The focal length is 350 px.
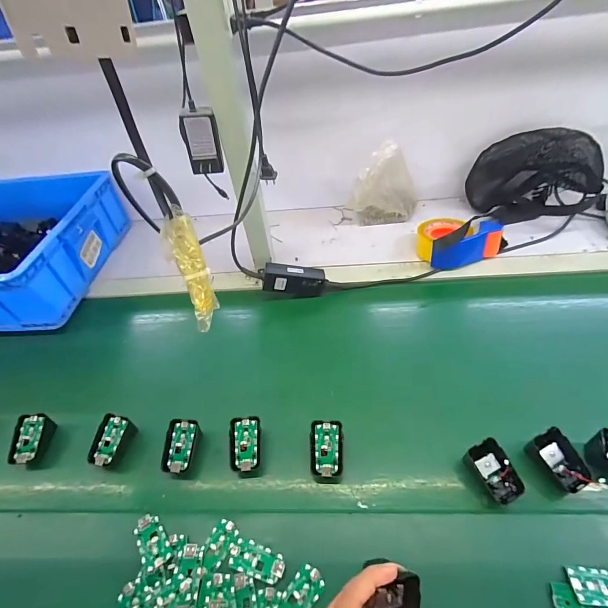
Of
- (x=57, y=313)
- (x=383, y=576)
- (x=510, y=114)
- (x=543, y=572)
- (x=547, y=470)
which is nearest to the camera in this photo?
(x=383, y=576)

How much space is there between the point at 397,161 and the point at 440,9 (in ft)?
0.812

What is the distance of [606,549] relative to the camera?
0.389 metres

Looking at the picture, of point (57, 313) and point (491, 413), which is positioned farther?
point (491, 413)

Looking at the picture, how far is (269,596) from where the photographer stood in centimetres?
38.0

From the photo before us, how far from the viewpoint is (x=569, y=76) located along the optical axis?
2.363 feet

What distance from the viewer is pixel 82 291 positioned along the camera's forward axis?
2.435ft

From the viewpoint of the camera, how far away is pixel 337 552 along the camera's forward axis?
40.5cm

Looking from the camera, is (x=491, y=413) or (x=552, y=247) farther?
(x=491, y=413)

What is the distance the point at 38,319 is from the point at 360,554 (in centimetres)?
68.1

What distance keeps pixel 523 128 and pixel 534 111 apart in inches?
1.53

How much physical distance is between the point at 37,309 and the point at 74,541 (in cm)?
41.7

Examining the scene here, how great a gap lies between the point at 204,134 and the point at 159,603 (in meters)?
0.576

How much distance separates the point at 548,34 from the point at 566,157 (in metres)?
0.239

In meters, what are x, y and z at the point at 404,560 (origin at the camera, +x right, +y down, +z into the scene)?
(0.118, 0.301, 0.405)

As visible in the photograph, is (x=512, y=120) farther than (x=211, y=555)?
Yes

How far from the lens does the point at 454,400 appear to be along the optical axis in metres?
0.852

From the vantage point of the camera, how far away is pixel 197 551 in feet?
1.340

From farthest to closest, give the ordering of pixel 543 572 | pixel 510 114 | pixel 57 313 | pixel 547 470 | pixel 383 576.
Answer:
pixel 510 114 → pixel 57 313 → pixel 547 470 → pixel 543 572 → pixel 383 576

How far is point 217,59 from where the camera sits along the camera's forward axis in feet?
1.489

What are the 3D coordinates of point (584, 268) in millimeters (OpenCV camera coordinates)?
(547, -70, 674)

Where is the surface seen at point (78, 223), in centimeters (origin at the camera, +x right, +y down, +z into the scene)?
(-47.4, -16.9, 72.5)

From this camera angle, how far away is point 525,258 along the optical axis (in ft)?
2.265
